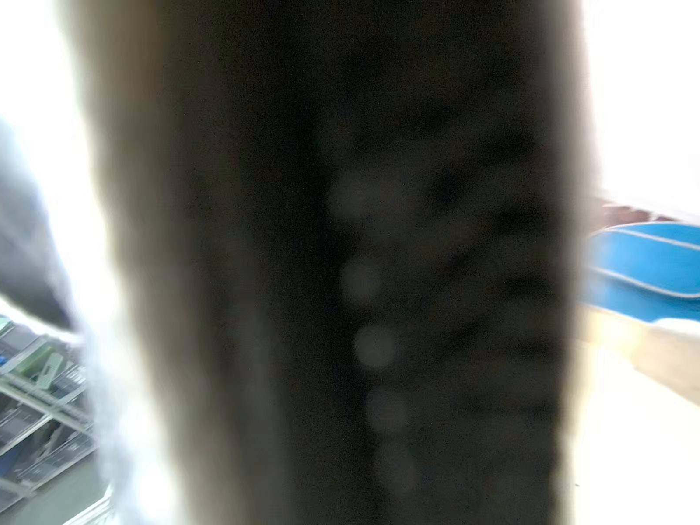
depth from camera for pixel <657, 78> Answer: Close to 18.1 inches.
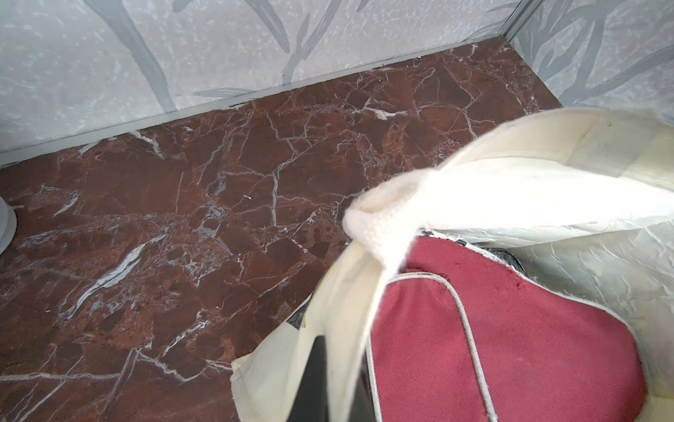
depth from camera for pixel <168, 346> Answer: Close to 11.2 inches.
